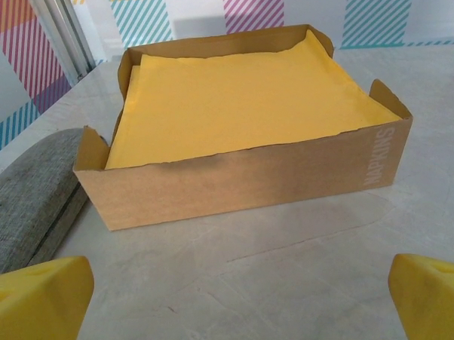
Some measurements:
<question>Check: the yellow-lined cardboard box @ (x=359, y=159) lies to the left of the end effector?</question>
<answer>No</answer>
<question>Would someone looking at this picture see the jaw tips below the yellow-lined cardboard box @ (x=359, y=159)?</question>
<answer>Yes</answer>
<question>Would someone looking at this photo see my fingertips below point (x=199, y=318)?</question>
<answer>No</answer>
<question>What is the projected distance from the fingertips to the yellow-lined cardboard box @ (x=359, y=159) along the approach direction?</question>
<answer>Approximately 103mm</answer>
